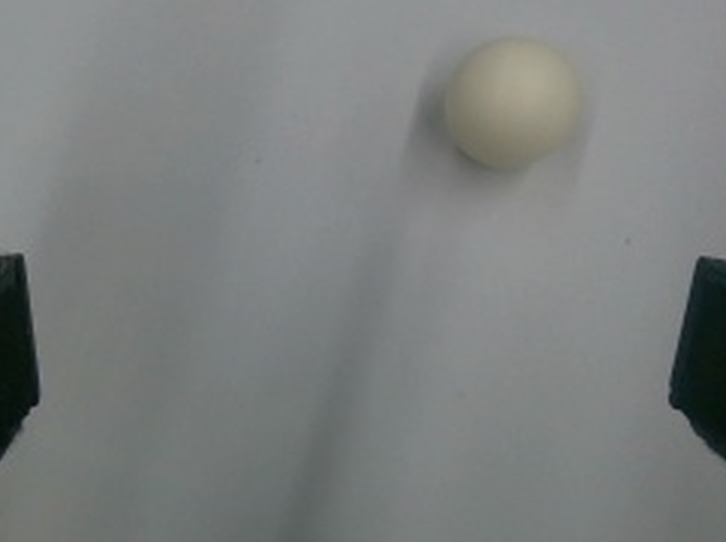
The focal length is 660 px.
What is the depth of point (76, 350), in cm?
23.7
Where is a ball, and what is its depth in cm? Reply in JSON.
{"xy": [516, 103], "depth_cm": 19.0}
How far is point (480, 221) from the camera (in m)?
0.222
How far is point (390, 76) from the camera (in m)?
0.238
